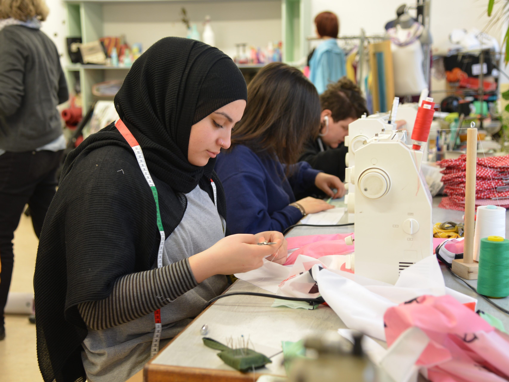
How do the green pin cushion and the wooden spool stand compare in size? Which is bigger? The wooden spool stand
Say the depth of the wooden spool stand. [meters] Approx. 1.33 m
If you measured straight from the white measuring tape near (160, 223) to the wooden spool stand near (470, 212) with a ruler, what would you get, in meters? Approx. 0.61 m
